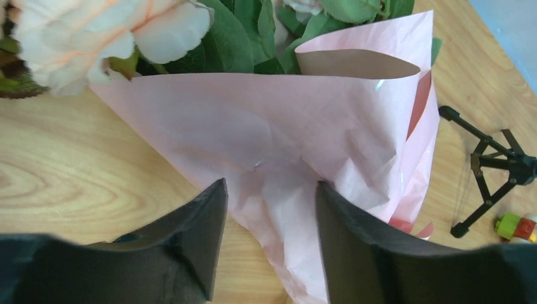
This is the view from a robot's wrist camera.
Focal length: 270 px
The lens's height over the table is 19.7 cm.
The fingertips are 7.0 cm off the table.
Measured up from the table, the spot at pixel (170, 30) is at 9.3 cm.
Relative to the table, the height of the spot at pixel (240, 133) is 7.5 cm.
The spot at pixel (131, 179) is 0.0 cm above the table.
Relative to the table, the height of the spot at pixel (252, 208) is 6.9 cm.
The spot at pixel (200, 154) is 5.8 cm above the table.
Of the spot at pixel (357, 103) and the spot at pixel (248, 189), the spot at pixel (248, 189) is lower.
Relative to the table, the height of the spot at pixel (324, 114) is 10.4 cm.
